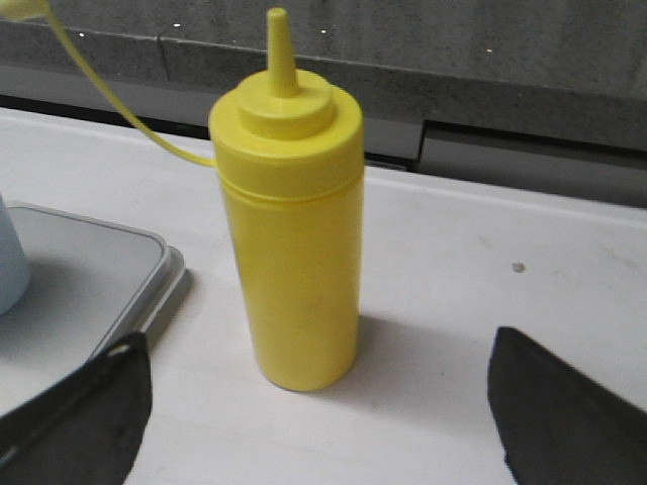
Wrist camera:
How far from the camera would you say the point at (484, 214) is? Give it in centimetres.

Around 40 centimetres

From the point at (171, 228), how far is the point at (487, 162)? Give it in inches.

Around 11 inches

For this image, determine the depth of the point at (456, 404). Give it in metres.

Around 0.28 metres

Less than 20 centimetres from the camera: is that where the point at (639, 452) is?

Yes

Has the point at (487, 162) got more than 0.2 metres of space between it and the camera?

Yes

